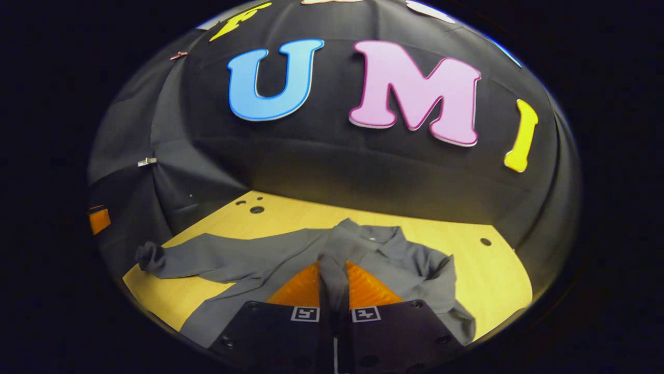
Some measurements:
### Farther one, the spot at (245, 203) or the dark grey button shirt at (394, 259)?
the spot at (245, 203)

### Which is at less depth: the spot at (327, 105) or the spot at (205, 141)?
the spot at (327, 105)

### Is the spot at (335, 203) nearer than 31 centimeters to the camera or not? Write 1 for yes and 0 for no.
0

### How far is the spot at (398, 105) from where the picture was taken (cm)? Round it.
about 33 centimeters

